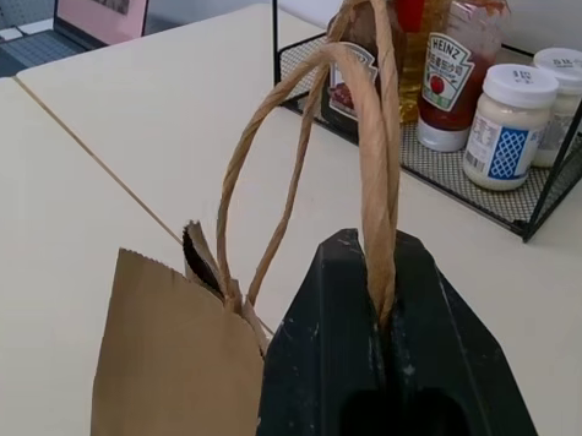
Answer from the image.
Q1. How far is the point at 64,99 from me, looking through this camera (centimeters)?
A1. 54.0cm

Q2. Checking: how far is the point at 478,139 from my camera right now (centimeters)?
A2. 39.8cm

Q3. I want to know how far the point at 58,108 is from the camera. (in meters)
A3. 0.525m

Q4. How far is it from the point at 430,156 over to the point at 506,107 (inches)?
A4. 4.0in

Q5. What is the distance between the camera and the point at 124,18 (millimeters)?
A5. 919mm

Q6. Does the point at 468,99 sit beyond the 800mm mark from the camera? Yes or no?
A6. no

